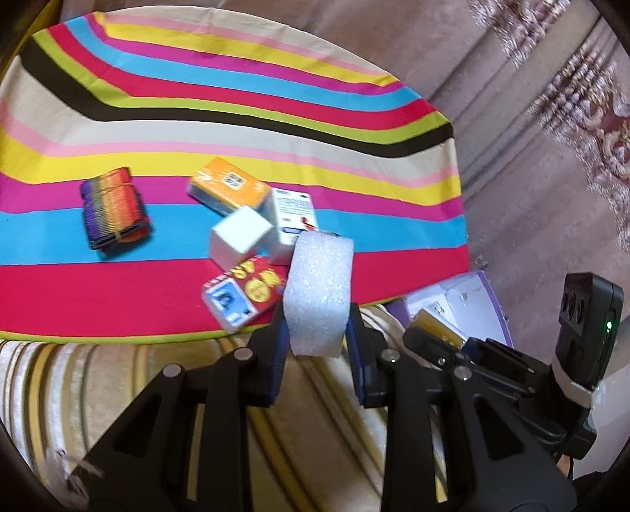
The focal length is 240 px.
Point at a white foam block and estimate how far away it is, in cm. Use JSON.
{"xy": [315, 301], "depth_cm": 9.6}
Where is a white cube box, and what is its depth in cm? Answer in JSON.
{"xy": [237, 237], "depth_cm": 18.4}
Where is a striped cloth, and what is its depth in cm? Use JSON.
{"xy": [154, 91], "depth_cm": 28.8}
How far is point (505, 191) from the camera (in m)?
0.810
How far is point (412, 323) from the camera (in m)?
0.166
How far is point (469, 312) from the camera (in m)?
0.468
